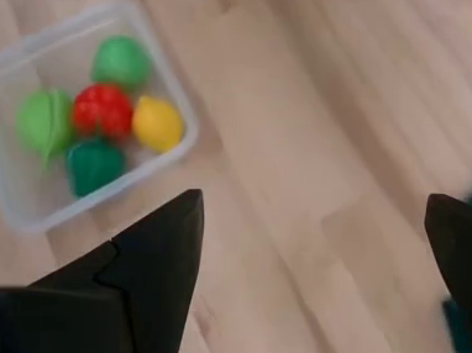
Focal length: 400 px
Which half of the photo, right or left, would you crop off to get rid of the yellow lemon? left
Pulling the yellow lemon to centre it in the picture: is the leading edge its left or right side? right
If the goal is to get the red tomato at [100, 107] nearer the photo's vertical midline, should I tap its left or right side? left
